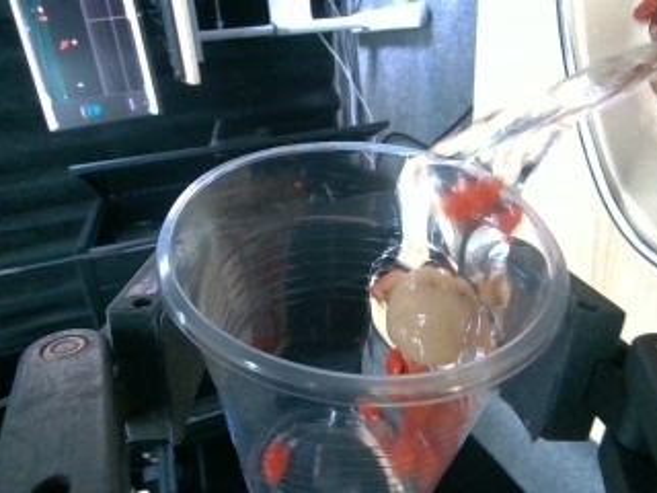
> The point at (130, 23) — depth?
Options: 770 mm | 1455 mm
1455 mm
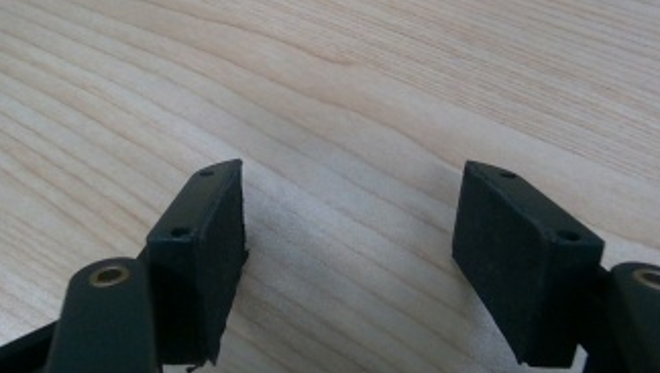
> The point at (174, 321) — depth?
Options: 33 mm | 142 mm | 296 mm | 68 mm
68 mm
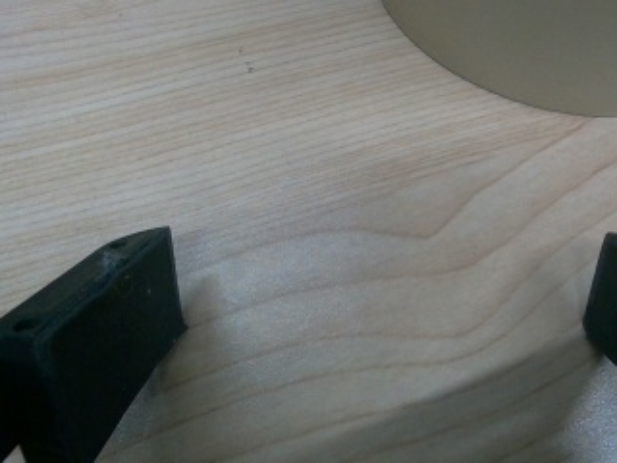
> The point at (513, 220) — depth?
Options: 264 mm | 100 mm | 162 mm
100 mm
